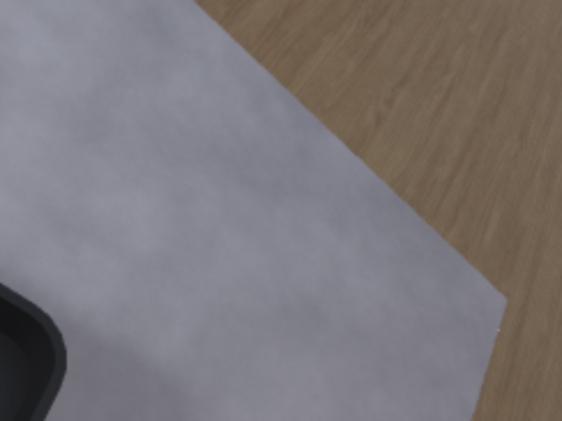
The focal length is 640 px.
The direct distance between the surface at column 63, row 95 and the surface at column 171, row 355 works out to 16.2 cm.
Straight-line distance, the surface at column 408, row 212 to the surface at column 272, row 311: 16.1 cm.
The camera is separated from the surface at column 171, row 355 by 33.0 cm.
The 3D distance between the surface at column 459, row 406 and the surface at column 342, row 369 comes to 9.4 cm.
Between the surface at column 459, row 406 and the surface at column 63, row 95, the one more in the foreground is the surface at column 63, row 95.
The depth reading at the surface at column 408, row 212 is 50.5 cm.
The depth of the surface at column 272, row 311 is 38.6 cm.
